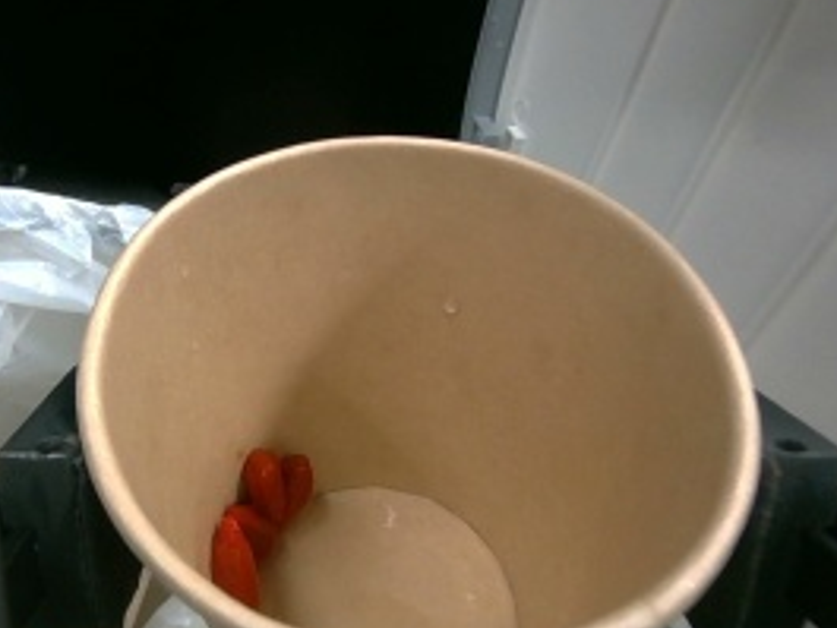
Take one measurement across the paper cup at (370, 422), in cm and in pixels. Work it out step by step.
Physical size ≈ 6.7 cm
Edge pixels: (80, 422), (756, 422)
Size in pixels = 756 - 80 = 676 px
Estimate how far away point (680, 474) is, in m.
0.08
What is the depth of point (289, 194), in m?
0.10
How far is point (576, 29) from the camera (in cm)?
18.5
